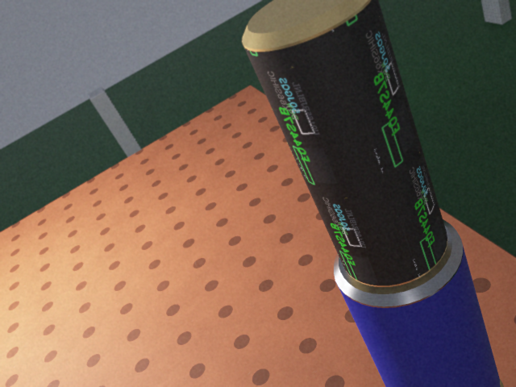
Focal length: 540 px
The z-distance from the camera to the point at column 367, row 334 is 28.4 centimetres.
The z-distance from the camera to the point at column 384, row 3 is 327.0 centimetres.
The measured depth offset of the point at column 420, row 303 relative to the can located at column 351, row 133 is 4.6 centimetres.
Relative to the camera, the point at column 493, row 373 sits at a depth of 30.8 centimetres.
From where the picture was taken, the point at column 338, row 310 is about 58.6 centimetres away.
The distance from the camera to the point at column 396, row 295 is 25.3 centimetres.
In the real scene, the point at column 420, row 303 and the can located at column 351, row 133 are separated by 9.6 centimetres, point to point.
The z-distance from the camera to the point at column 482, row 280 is 54.1 centimetres.
